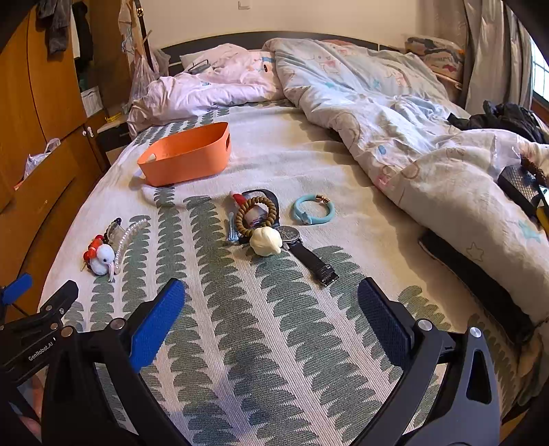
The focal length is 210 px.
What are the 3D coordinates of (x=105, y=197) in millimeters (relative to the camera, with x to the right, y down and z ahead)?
(-385, -53, 383)

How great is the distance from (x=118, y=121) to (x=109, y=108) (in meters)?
0.410

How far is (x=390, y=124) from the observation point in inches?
14.40

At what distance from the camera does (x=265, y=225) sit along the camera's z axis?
25.8 centimetres

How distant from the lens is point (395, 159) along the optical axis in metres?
0.321

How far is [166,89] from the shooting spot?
2.226 ft

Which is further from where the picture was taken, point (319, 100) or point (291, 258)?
point (319, 100)

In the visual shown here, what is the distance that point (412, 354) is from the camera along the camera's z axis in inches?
2.02

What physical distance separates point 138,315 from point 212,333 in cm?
14.0

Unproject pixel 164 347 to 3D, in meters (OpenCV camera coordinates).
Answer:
(-0.116, 0.137, 0.179)

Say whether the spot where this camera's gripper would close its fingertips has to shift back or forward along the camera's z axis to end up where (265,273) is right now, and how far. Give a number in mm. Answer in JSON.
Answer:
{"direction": "forward", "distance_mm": 97}

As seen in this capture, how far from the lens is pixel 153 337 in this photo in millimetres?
69

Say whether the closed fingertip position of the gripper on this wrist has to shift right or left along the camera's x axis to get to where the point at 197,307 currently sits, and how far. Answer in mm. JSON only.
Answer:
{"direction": "left", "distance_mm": 82}

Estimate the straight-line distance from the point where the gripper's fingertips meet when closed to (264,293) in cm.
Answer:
8.8

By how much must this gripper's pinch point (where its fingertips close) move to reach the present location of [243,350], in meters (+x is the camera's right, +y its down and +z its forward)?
(-0.027, 0.083, 0.040)

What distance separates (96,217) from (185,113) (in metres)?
0.557

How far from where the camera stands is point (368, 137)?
1.234ft

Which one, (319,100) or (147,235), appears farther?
(319,100)

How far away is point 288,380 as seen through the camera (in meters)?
0.145

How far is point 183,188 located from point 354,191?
317 mm

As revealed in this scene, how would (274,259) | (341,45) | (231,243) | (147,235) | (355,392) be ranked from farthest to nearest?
(341,45)
(147,235)
(231,243)
(274,259)
(355,392)

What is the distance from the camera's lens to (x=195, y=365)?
0.163m

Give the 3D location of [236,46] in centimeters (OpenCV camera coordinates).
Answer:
(-21.6, -108.2, 98.3)

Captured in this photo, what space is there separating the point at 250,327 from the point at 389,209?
0.884ft

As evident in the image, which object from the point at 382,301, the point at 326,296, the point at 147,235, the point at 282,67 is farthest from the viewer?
the point at 282,67

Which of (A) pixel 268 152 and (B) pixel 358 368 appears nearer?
(B) pixel 358 368

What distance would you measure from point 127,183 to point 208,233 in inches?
11.91
